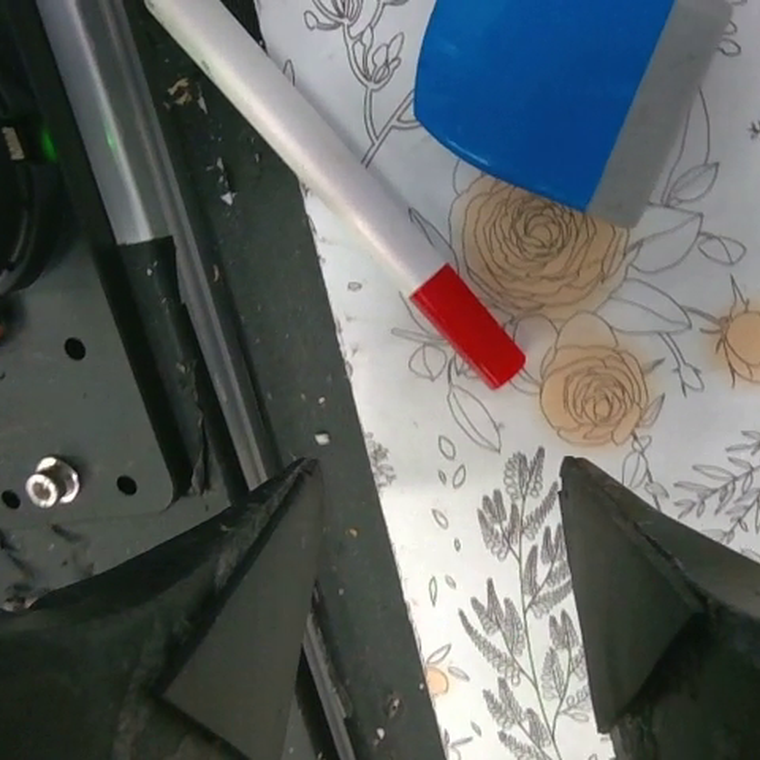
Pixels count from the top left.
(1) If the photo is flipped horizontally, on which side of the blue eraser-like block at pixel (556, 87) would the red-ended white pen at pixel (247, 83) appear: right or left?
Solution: right
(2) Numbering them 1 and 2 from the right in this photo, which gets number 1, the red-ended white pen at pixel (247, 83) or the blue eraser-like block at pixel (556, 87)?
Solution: the blue eraser-like block
